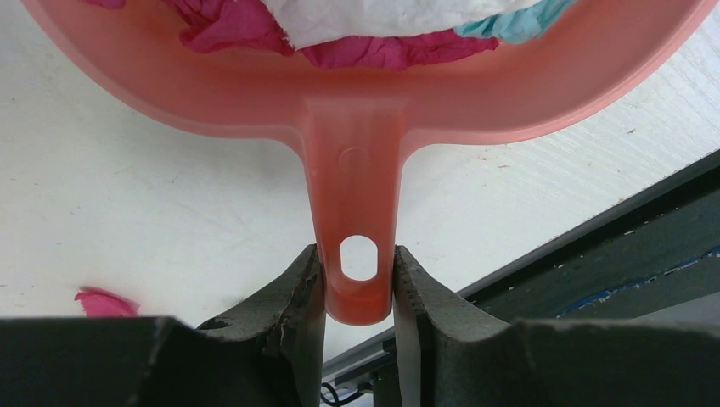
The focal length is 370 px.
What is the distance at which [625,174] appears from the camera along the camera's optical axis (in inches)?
6.41

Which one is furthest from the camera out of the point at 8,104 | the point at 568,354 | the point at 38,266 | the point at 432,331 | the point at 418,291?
the point at 38,266

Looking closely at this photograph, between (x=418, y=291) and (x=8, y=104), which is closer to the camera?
(x=418, y=291)

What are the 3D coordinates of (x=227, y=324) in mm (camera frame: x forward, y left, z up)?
(70, 27, -22)

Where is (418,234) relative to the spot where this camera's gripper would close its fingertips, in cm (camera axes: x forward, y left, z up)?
(5.1, -3.0, 0.6)

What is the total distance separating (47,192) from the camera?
0.170 meters

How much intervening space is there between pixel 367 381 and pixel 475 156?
1.116 ft

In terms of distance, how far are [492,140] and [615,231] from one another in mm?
167

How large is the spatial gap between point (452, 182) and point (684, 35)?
9.7 cm

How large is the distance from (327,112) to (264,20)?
0.026 m

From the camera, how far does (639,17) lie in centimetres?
8.1

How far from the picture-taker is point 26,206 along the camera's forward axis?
0.177 metres

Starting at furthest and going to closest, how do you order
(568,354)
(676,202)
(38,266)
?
(38,266), (676,202), (568,354)

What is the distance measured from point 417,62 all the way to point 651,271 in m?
0.240

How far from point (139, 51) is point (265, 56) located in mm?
29

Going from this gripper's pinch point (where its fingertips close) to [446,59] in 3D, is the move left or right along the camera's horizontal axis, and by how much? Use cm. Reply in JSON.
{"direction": "right", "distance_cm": 2.2}

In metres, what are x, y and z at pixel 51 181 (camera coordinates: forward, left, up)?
(0.163, 0.142, 0.014)

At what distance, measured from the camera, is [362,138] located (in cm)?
9.5

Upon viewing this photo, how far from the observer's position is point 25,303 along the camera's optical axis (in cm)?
26.6

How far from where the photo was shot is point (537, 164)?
6.20 inches

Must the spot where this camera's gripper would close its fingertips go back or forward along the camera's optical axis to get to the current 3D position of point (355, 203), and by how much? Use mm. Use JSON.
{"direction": "back", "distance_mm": 43}

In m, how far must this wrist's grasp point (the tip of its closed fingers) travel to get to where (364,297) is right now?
0.023

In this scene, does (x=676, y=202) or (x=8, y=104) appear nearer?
(x=8, y=104)

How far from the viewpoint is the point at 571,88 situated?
0.287 ft

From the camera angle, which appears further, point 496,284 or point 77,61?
point 496,284

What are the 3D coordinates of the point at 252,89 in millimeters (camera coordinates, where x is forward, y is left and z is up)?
(93, 29, 31)

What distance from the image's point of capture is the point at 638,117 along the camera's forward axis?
5.43 inches
